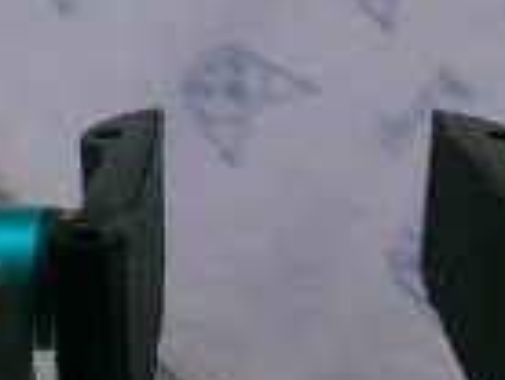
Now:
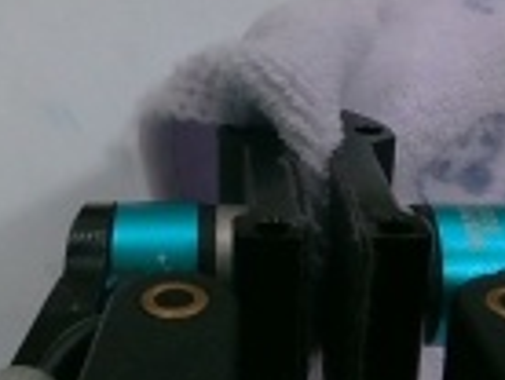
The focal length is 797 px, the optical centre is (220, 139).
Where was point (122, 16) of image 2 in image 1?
out of view
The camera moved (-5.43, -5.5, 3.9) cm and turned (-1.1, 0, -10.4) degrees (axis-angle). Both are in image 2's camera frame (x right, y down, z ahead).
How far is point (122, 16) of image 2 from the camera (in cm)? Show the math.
Match in image 1: out of view, so can't triangulate
Depth: about 18.2 cm
